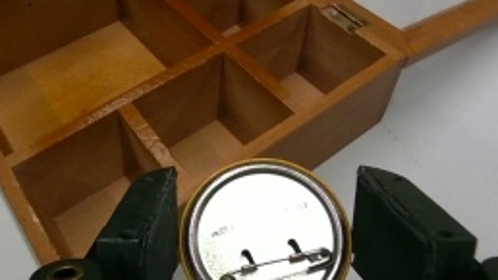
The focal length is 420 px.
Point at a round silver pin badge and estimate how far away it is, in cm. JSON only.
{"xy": [263, 230], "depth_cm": 9.2}
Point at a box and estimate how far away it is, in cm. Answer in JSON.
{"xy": [139, 56], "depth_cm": 29.2}
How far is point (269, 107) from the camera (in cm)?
20.8
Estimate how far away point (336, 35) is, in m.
0.235
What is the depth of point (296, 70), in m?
0.275
